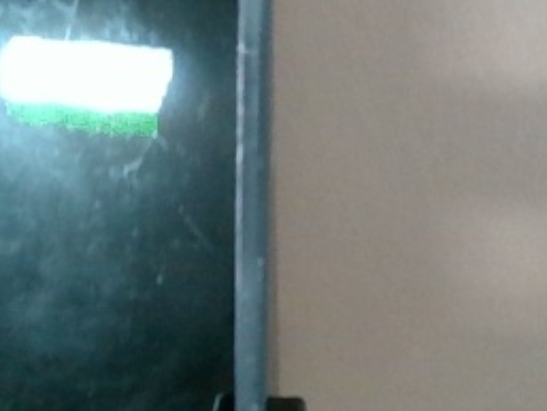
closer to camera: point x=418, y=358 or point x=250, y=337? point x=250, y=337
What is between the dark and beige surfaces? A grey vertical strip
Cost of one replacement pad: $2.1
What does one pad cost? $2.1
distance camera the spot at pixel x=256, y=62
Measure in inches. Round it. 4 in
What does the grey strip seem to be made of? It looks like metal or hard plastic, though the blur makes it hard to be sure.
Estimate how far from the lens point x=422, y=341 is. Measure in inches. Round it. 9 in
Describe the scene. A dark, glossy, scuffed surface fills the left side, with a bright white patch and a green band near its top. A grey strip runs from top to bottom beside it, and a plain beige surface fills the right side. Small dark tips show at the bottom edge.
